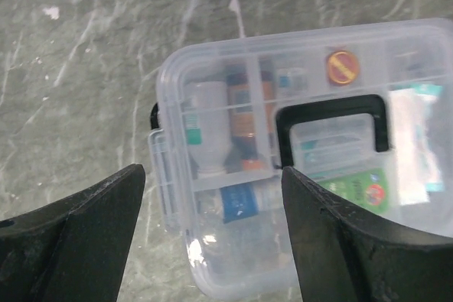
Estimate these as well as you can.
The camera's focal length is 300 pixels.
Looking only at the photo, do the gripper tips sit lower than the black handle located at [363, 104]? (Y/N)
Y

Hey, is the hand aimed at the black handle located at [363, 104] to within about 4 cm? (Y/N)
N

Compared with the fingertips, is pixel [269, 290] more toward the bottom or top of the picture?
bottom

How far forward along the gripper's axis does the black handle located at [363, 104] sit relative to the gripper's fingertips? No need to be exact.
0.06 m

